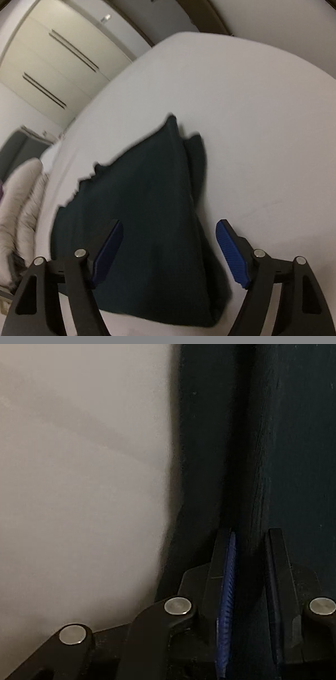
1. pixel x=28, y=363 further than 0.062 meters from cam
Write 1 for yes and 0 for no.
1
2. the depth at pixel x=178, y=477 in m? No need to be exact. Number only.
0.12
3. What distance separates pixel x=49, y=427 from the camera in m? No need to be exact. Number only.
0.10
4. What's the distance from my viewpoint to pixel x=8, y=666 in m? No need to be exact. Number only.
0.08
5. is pixel x=8, y=536 further away than 0.2 meters from cam
Write 1 for yes and 0 for no.
0
6. ok so pixel x=155, y=440 and pixel x=320, y=346, which one is further away from the camera in this shot
pixel x=320, y=346
